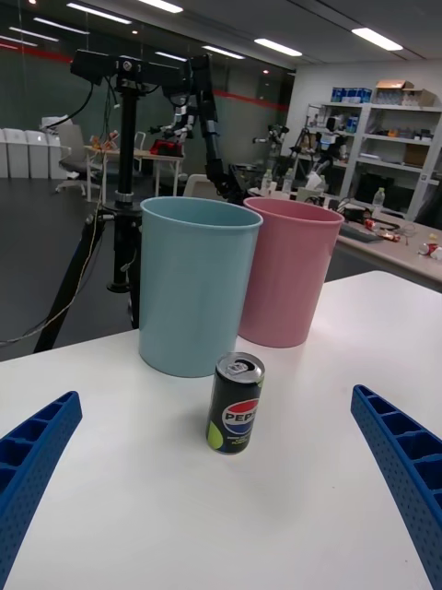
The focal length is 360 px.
Prompt: Tell me if the light blue bin at 193,283 is farther away than the spot at pixel 50,345.
Response: no

Prompt: Tell me if the spot at pixel 192,298 is farther away than the spot at pixel 56,475.
Response: yes

Prompt: Tell me if the spot at pixel 254,35 is farther away than the can at 235,403.
Response: yes

Prompt: Tell me if the spot at pixel 13,95 is farther away than the spot at pixel 63,491.
Response: yes

Prompt: Is the spot at pixel 44,94 more distant from the camera than 4300 millimetres?
Response: yes

